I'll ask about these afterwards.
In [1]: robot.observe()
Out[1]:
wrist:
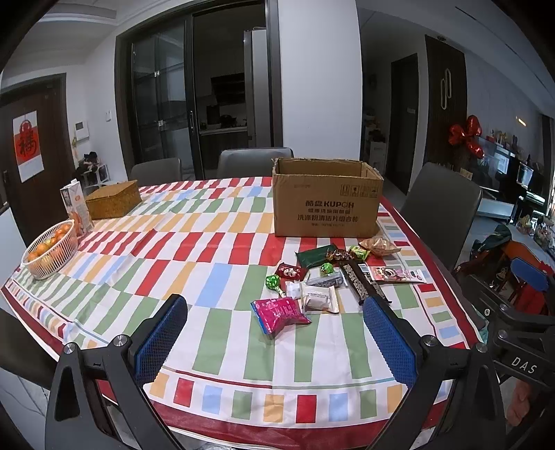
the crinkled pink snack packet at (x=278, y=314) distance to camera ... 10.7 inches
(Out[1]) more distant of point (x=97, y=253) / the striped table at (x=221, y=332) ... point (x=97, y=253)
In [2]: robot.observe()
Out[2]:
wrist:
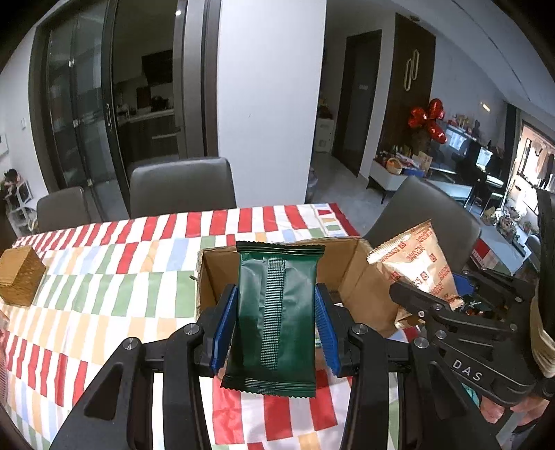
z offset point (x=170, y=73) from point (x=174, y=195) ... 63.3 inches
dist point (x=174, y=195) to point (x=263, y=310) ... 25.1 inches
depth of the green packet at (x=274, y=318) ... 4.1 inches
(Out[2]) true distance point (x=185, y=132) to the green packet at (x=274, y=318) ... 60.0 inches
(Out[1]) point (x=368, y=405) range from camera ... 6.6 inches
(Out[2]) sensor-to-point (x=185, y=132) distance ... 49.9 inches
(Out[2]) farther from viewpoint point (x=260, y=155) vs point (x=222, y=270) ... point (x=260, y=155)
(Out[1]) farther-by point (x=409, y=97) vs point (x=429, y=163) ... 51.8 inches
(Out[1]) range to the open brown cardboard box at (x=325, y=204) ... 16.7 inches
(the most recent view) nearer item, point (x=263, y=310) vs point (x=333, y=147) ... point (x=263, y=310)
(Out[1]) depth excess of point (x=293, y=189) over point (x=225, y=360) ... 6.9 inches
